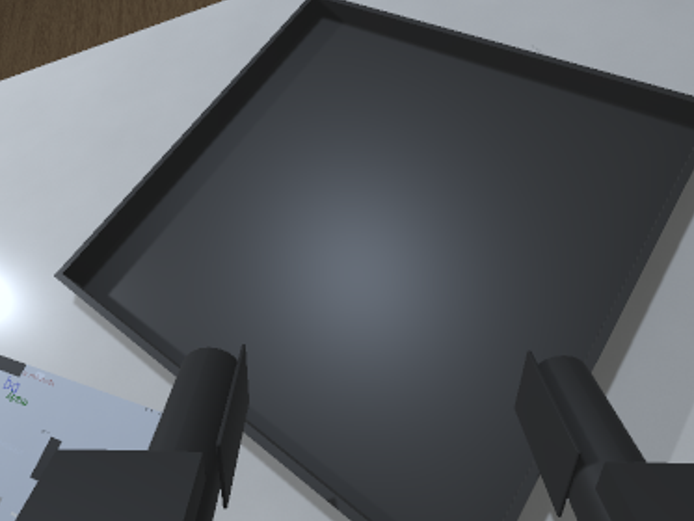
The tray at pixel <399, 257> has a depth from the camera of 184 mm.
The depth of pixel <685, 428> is 148 mm.
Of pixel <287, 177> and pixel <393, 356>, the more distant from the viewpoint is pixel <287, 177>.
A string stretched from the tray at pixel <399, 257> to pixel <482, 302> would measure 32 mm.
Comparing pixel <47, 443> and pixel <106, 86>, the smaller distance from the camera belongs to pixel <47, 443>.
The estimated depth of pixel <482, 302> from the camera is 171 mm.
